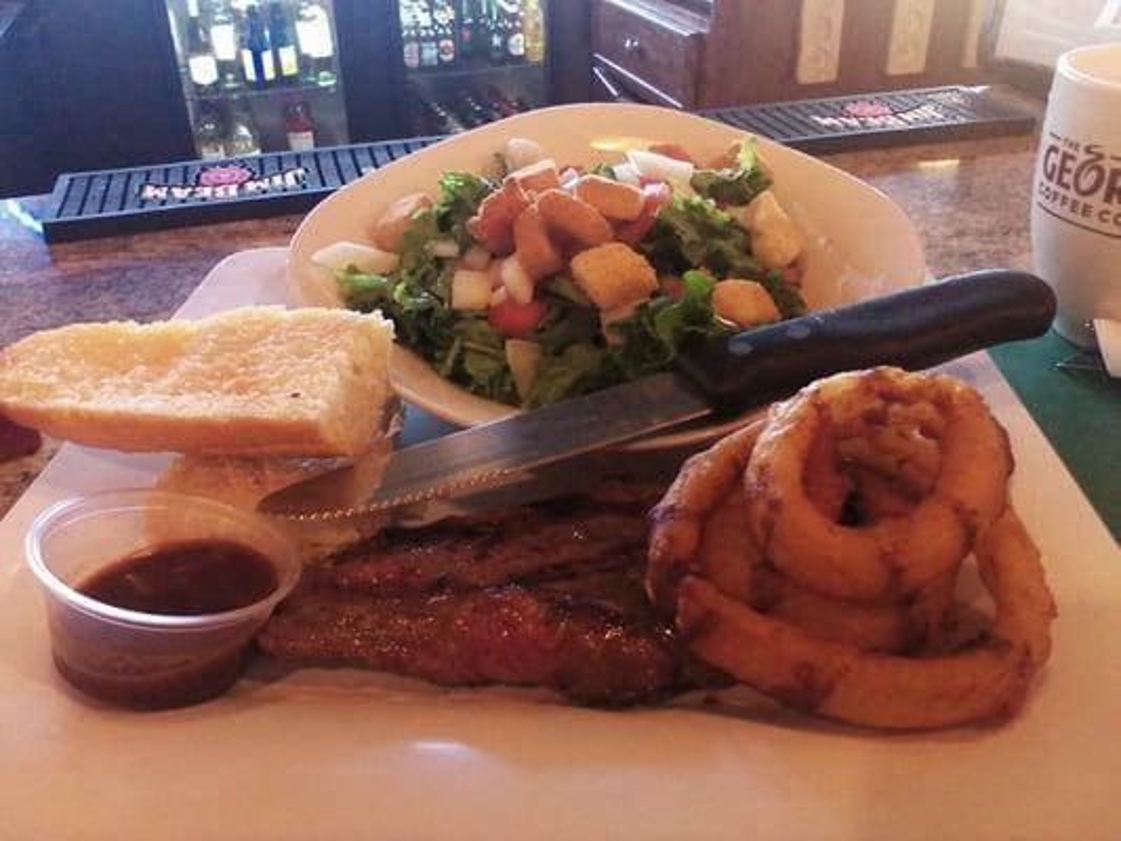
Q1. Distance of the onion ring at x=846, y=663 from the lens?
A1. 14.9 inches

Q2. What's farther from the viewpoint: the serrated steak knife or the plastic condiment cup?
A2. the serrated steak knife

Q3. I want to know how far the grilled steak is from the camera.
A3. 16.2 inches

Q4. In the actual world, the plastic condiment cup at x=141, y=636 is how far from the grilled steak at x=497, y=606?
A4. 3.5 inches

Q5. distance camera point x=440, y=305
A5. 21.2 inches

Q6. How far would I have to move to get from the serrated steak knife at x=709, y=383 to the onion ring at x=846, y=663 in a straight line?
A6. 4.3 inches

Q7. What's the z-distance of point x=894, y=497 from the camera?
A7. 16.1 inches

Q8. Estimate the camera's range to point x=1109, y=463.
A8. 18.8 inches

